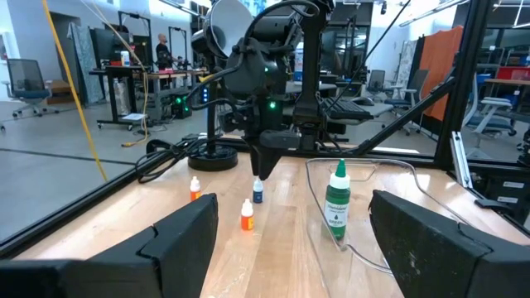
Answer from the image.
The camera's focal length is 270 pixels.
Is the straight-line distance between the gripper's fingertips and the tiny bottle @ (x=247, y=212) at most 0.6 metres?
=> Yes.
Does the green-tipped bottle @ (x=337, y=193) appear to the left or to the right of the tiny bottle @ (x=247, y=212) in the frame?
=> Right.
